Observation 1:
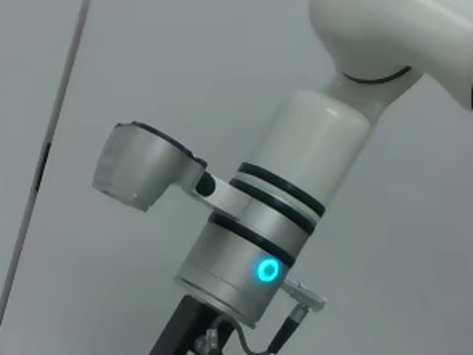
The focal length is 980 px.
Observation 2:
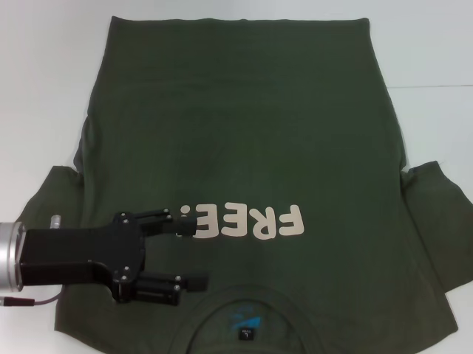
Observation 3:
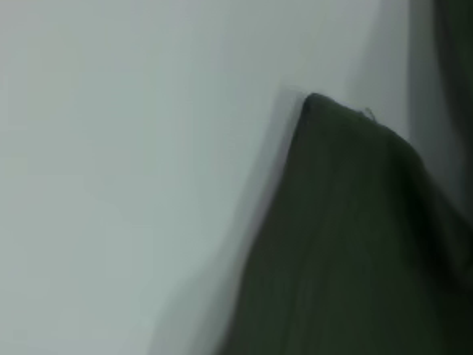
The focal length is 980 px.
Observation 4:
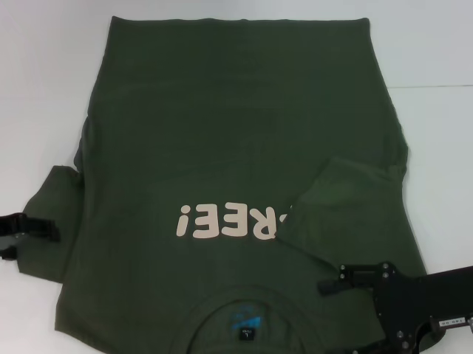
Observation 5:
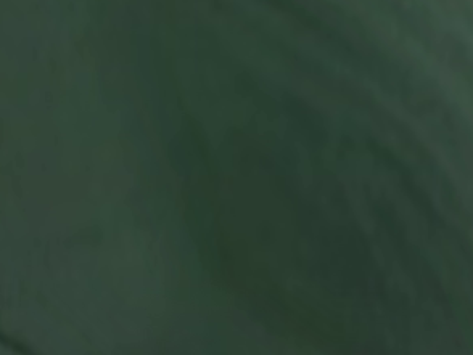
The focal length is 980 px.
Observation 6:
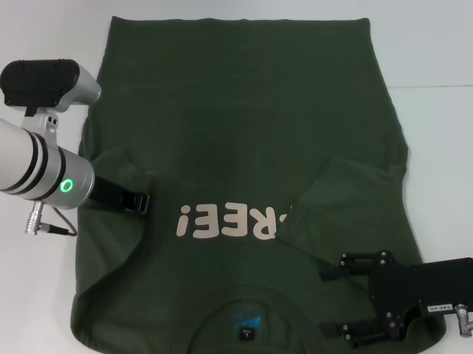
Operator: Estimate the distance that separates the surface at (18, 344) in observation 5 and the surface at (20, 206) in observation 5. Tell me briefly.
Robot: roughly 4.1 cm
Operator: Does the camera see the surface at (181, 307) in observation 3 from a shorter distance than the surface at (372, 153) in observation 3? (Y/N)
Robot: Y
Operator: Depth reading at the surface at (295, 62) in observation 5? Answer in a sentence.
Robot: It's roughly 32.2 cm from the lens.
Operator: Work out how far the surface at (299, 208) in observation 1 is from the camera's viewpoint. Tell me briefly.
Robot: 52.7 cm from the camera.
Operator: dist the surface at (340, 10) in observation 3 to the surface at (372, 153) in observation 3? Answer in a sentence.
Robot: My estimate is 4.2 cm.
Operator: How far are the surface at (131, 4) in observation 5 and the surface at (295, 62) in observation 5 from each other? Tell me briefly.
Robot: Somewhere around 5.5 cm.
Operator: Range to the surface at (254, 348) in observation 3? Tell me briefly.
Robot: 22.4 cm, roughly.
